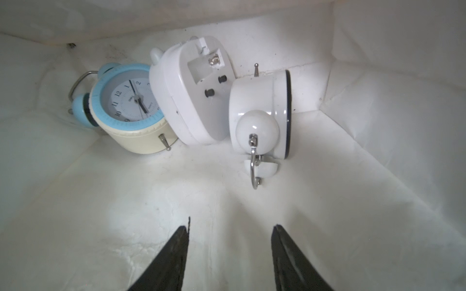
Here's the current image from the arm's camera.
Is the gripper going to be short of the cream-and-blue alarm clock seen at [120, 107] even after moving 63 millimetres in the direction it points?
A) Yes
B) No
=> A
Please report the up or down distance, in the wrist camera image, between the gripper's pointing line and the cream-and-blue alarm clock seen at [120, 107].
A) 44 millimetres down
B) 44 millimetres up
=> B
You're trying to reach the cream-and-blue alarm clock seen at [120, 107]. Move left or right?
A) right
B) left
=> B
